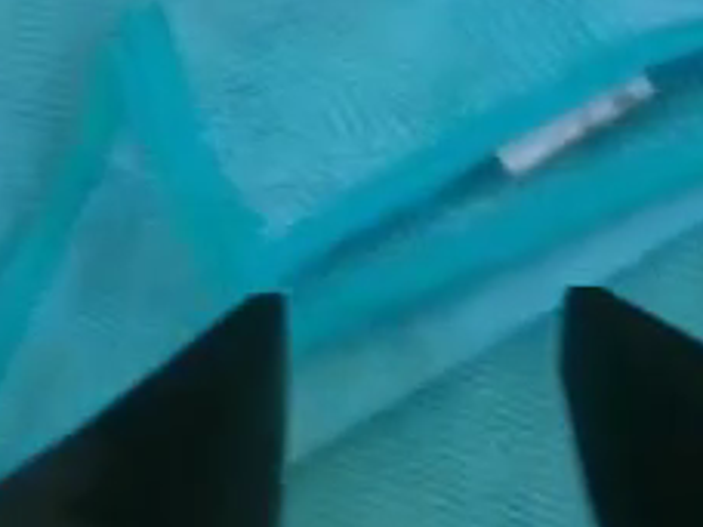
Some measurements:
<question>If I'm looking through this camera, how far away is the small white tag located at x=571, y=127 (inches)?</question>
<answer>5.5 inches.</answer>
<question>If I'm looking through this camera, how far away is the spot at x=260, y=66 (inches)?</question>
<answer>5.9 inches.</answer>
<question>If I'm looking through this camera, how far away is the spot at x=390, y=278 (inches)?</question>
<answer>5.4 inches.</answer>
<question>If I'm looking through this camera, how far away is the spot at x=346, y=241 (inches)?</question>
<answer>5.4 inches.</answer>
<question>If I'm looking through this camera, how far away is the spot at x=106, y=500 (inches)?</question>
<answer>2.5 inches.</answer>
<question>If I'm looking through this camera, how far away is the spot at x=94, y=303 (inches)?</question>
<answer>6.0 inches.</answer>
